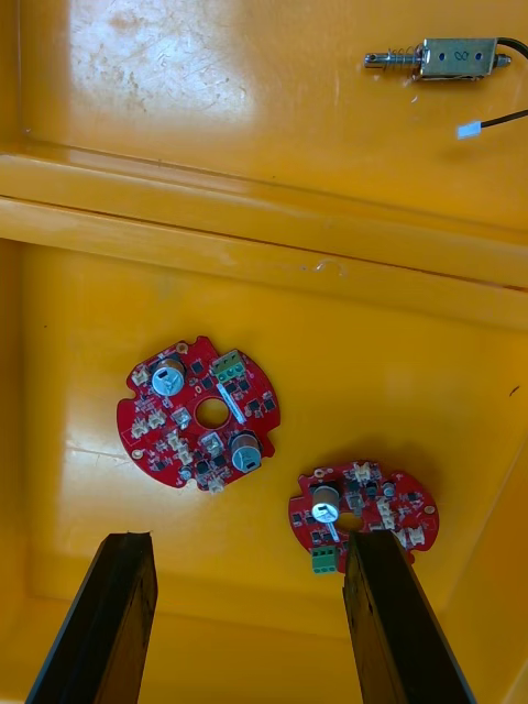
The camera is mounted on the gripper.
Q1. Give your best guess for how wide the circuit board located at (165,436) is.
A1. Approx. 9.1 centimeters.

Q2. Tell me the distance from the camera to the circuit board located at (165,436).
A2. Approx. 24.8 centimeters.

